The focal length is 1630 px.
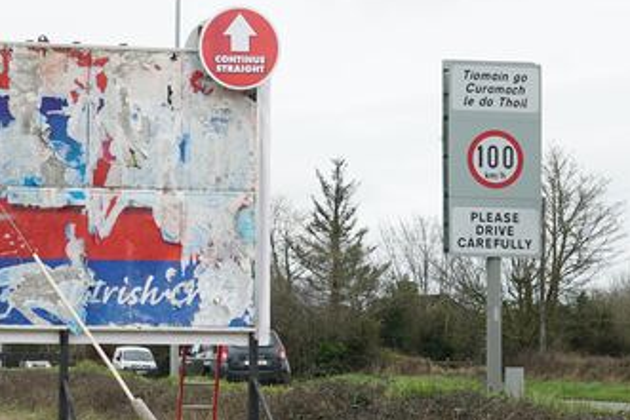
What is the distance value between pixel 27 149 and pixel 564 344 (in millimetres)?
40381

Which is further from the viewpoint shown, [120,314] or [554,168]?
[554,168]

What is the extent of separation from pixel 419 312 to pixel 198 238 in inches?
1635

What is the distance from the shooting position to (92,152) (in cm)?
1792

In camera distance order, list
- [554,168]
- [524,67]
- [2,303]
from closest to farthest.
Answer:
[2,303], [524,67], [554,168]

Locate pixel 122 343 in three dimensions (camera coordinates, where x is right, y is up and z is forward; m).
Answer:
(-2.10, -1.46, 17.87)

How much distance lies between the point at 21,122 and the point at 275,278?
1640 inches

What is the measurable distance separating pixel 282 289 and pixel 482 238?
37.0 metres

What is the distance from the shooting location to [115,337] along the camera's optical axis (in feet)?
58.8

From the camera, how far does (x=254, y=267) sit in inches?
725

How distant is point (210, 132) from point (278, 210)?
49.9m

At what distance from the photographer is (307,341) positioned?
5443 centimetres

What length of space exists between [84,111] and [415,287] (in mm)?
44545

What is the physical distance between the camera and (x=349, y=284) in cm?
5864

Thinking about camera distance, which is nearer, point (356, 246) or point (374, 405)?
point (374, 405)

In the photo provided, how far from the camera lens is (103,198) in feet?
58.7

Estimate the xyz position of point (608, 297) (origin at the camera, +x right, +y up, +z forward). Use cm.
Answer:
(1029, -306, 5796)

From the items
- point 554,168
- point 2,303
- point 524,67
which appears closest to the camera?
point 2,303

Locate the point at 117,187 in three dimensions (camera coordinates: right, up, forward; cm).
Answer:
(-218, 25, 1792)

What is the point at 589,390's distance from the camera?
37.3m

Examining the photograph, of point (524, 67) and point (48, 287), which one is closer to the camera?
point (48, 287)

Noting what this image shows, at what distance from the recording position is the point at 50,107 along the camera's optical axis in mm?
17833

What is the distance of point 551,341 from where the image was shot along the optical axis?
183 feet
